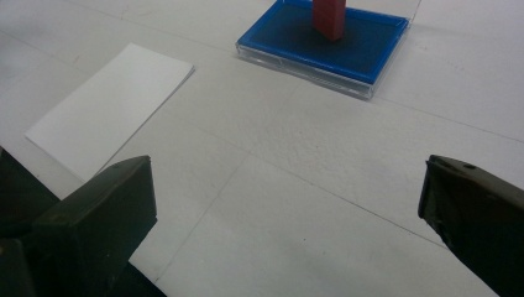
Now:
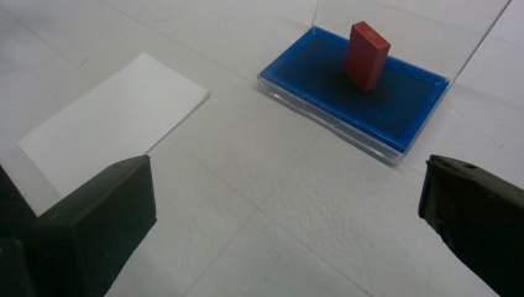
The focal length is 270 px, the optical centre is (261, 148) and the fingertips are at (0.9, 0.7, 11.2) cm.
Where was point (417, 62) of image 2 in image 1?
[376, 9]
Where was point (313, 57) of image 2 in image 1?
[284, 21]
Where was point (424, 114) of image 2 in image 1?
[388, 50]
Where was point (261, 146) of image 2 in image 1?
[246, 102]
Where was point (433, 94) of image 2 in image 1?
[395, 33]
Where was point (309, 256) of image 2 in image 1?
[299, 183]
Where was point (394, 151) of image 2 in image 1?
[365, 85]
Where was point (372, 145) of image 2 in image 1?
[345, 84]
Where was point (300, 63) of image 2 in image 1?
[273, 27]
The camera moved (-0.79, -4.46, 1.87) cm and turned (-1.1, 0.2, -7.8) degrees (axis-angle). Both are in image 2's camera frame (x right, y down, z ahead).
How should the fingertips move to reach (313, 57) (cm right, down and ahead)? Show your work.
In image 1: (284, 21)
Lens distortion: small
With the camera's turn undone = (284, 21) rotated by (1.1, -0.2, 7.8) degrees = (301, 19)
Shift in y = 19 − 57 = -38 px
Pixels from centre = 19 − 148 = -129 px
Depth = (focal length × move down − pixels from centre × move ahead) ÷ shift = (270 × (-4.46) − (-129) × 1.87) ÷ (-38) = (-1204.2 − (-241.23)) ÷ (-38) = -962.97 ÷ (-38) = 25.3 cm
Right of the camera = (x − centre x) × depth ÷ focal length = (313 − 261) × 25.3 ÷ 270 = 4.9 cm
Down from the camera = (y − centre y) × depth ÷ focal length = (57 − 148) × 25.3 ÷ 270 = -8.5 cm
Offset = (right, down, depth) − fingertips = (4.9, -8.5, 25.3) − (0.9, 0.7, 11.2) = (4.0, -9.2, 14.1) cm
Between the fingers? no
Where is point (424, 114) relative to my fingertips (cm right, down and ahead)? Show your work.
In image 1: (388, 50)
Lens distortion: small
With the camera's turn undone = (388, 50) rotated by (1.1, -0.2, 7.8) degrees = (400, 63)
Shift in y = 63 − 114 = -51 px
Pixels from centre = 63 − 148 = -85 px
Depth = (focal length × move down − pixels from centre × move ahead) ÷ shift = (270 × (-4.46) − (-85) × 1.87) ÷ (-51) = (-1204.2 − (-158.95)) ÷ (-51) = -1045.25 ÷ (-51) = 20.5 cm
Right of the camera = (x − centre x) × depth ÷ focal length = (424 − 261) × 20.5 ÷ 270 = 12.4 cm
Down from the camera = (y − centre y) × depth ÷ focal length = (114 − 148) × 20.5 ÷ 270 = -2.6 cm
Offset = (right, down, depth) − fingertips = (12.4, -2.6, 20.5) − (0.9, 0.7, 11.2) = (11.5, -3.3, 9.3) cm
Between the fingers? no
